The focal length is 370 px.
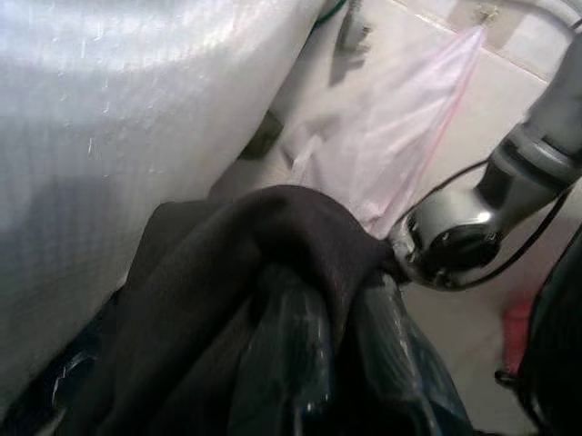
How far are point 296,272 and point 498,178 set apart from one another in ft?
0.86

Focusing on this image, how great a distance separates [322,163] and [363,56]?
0.492 feet

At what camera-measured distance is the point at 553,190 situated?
0.27 m

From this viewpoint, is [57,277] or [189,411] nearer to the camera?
[189,411]

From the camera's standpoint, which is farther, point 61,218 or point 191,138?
point 191,138

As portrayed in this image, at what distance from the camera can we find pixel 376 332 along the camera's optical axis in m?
0.06

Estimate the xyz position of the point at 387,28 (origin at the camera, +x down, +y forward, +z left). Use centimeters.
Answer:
(-24.3, 46.5, -12.1)

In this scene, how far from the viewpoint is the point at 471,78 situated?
0.45 m

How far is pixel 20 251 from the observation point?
0.521ft

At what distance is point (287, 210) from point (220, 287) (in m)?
0.02

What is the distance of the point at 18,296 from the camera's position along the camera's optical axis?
0.17 metres

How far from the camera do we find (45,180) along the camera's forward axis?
0.15 m

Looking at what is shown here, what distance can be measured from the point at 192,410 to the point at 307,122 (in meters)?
0.49

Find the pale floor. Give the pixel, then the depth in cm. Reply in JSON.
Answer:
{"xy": [473, 101], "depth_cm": 45.5}

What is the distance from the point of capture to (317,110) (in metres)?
0.52

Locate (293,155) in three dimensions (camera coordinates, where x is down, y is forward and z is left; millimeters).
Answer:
(-95, 550, -1)

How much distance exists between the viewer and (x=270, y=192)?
0.299ft

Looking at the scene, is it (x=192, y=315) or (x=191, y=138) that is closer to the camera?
(x=192, y=315)
